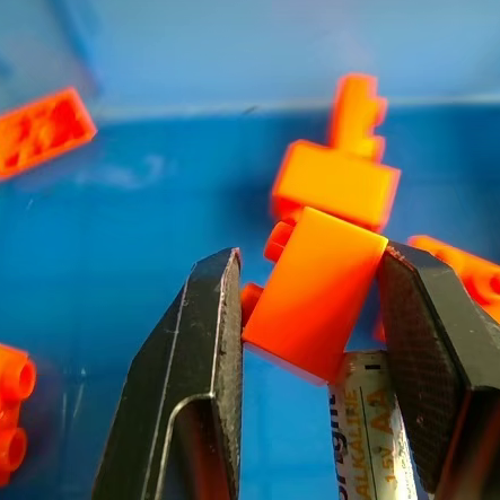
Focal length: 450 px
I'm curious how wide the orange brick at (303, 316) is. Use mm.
19 millimetres

